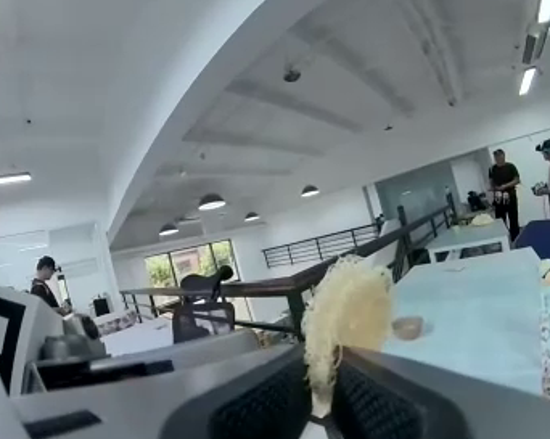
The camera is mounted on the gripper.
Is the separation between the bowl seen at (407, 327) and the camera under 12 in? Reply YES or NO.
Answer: NO.
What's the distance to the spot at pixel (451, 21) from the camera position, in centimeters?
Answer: The depth is 219.4 cm.
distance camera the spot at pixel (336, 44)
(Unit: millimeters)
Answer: The spot at pixel (336, 44) sits about 2898 mm away.
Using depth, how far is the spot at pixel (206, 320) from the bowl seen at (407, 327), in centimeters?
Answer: About 91.5 cm apart.
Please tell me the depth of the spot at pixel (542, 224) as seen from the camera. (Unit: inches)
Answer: The spot at pixel (542, 224) sits about 44.8 in away.
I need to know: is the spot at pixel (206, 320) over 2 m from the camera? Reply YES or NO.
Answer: NO.
